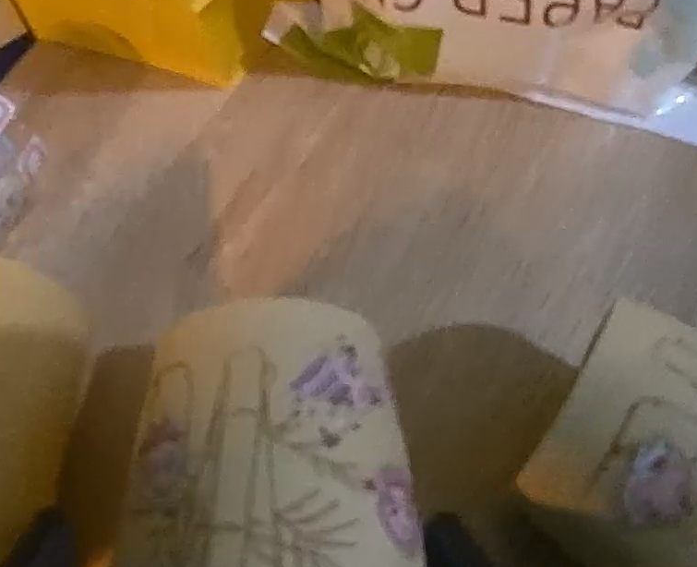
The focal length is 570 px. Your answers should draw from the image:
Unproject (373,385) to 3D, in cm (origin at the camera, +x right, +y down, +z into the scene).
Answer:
(0.5, 2.0, 11.3)

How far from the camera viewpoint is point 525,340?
6.40 inches

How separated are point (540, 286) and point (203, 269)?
10.5 cm

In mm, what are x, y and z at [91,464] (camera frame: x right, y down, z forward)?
(-75, 52, 149)

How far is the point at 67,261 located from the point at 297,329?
0.11 metres

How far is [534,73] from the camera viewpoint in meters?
0.19

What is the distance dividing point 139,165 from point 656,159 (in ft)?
0.63

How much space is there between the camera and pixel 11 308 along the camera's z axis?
0.12 metres

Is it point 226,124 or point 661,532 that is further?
point 226,124

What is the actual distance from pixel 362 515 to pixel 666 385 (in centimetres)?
6.7

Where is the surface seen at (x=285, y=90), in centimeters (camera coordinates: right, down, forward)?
(-2.2, -7.5, 21.3)

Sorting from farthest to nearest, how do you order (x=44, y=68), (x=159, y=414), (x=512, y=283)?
(x=44, y=68), (x=512, y=283), (x=159, y=414)

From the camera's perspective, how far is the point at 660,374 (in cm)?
10.5

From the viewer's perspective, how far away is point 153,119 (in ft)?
0.69

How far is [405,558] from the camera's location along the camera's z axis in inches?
3.57

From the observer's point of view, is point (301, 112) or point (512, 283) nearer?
point (512, 283)

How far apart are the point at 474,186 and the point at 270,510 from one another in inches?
5.30

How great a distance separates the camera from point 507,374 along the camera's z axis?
15.8cm

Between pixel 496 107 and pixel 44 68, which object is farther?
pixel 44 68

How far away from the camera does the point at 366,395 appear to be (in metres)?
0.11

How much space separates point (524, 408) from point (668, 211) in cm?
9.5

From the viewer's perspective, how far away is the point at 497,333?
0.16 meters

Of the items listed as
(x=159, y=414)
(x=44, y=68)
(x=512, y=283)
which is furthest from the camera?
(x=44, y=68)
